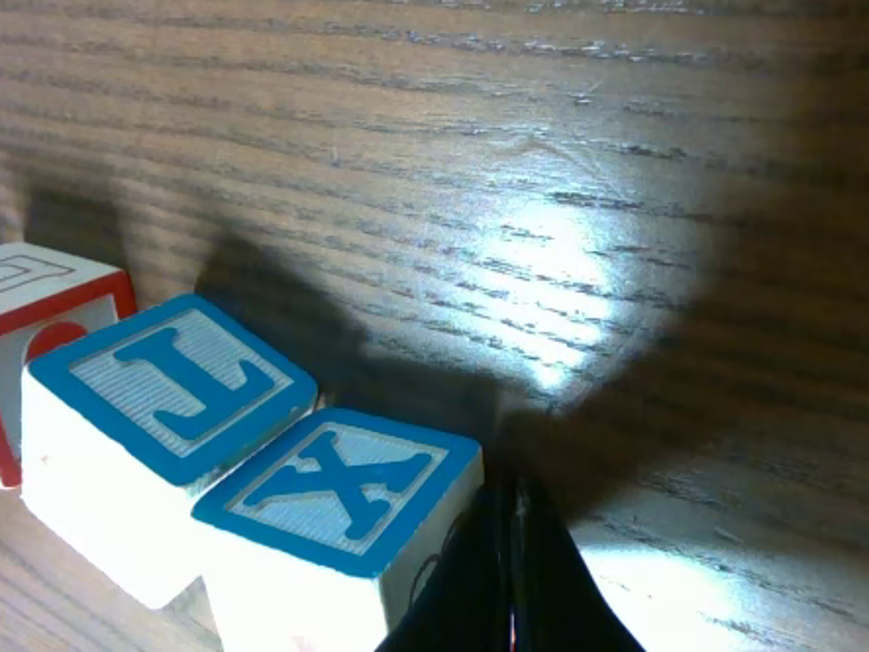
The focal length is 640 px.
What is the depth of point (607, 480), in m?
0.09
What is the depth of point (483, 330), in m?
0.09
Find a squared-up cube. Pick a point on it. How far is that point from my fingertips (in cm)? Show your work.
Where the fingertips would meet: at (500, 537), depth ≈ 9.5 cm
Squared-up cube: at (165, 395), depth ≈ 9.1 cm
Ahead = object depth − fingertip depth = 9.1 − 9.5 = -0.4 cm
Right of the fingertips ≈ -4.8 cm
Down from the fingertips ≈ -2.2 cm
Distance = √(ahead² + right² + down²) = √((-0.4)² + (-4.8)² + (-2.2)²) = 5.3 cm
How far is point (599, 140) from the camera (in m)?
0.07
